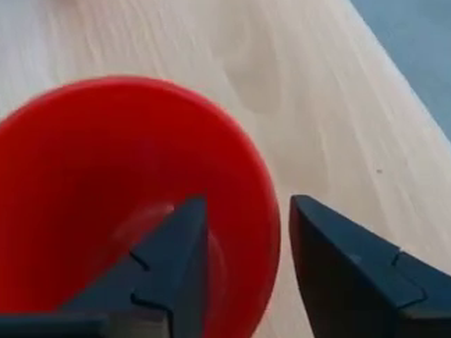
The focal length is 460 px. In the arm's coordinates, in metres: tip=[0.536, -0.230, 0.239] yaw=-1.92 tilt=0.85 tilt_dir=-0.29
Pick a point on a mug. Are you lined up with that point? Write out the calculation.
Mug: pixel (93, 178)
Where the gripper would land if lowered straight down: (259, 219)
Gap right in the picture ≈ -0.053 m
Gap up in the picture ≈ 0.023 m
Picture right, in the arm's axes = (cos(yaw), sin(yaw)) = (cos(-1.92), sin(-1.92)) = (-0.342, -0.940)
Picture up, in the arm's axes = (-sin(yaw), cos(yaw)) = (0.940, -0.342)
Move = gap right * picture right + gap up * picture up = -0.053 * (-0.342, -0.940) + 0.023 * (0.940, -0.342) = (0.040, 0.042) m
New position = tip + move = (0.536, -0.230) + (0.040, 0.042) = (0.576, -0.188) m
Distance to move = sqrt(0.040^2 + 0.042^2) = 0.058 m
Lined up (within 0.02 m)? 0.058 >= 0.02, so no
